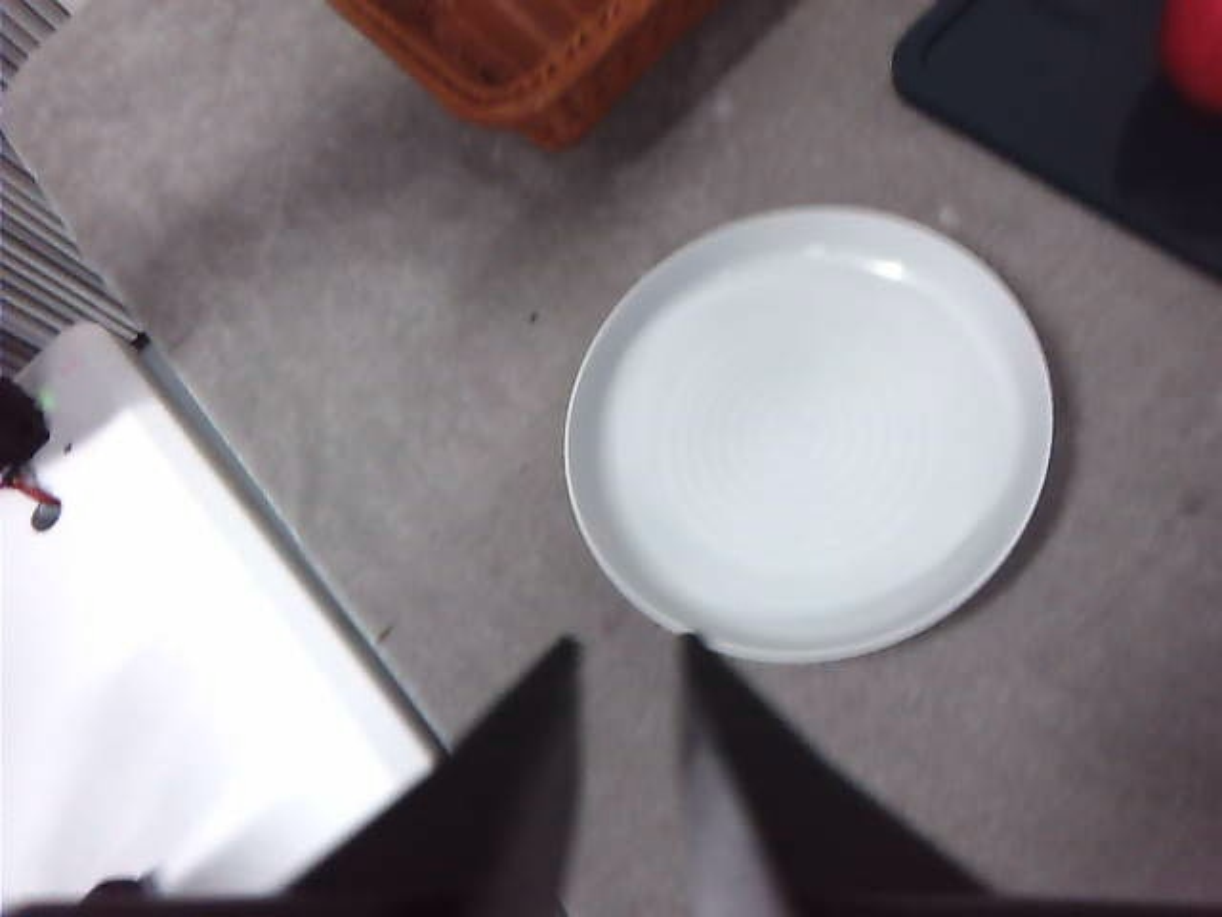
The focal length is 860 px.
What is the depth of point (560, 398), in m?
0.391
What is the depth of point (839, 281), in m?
0.364
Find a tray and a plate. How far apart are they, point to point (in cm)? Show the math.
Tray: at (1060, 113), depth ≈ 36.0 cm
Plate: at (814, 430), depth ≈ 34.5 cm
Gap across the image ≈ 16.9 cm
Depth gap = 36.0 − 34.5 = 1.5 cm
Distance = √(gap across the image² + depth gap²) = √(16.9² + 1.5²) = 17.0 cm
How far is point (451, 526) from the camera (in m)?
0.385
